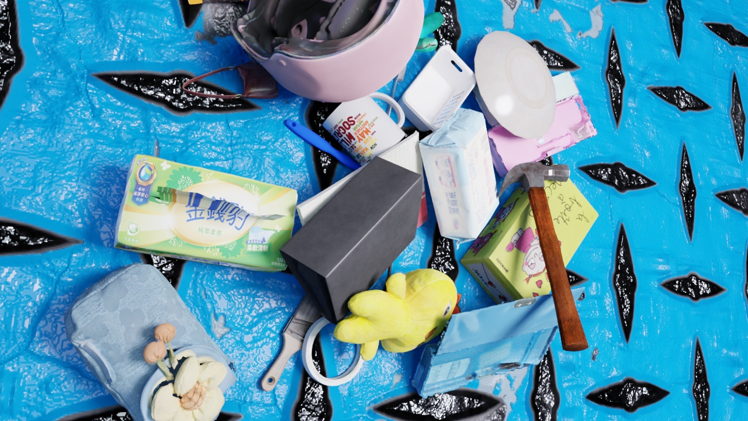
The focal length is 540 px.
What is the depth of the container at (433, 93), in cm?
82.8
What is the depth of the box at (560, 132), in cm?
92.6
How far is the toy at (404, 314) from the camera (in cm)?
70.7
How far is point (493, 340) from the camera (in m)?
0.746
